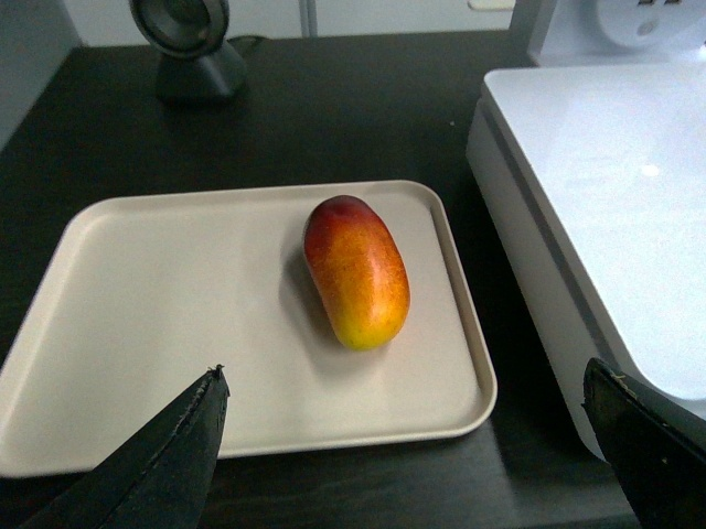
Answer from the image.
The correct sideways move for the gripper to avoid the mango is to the right.
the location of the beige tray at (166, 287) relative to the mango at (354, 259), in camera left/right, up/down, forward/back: 5.5 inches to the left, 0.7 inches down and 2.3 inches forward
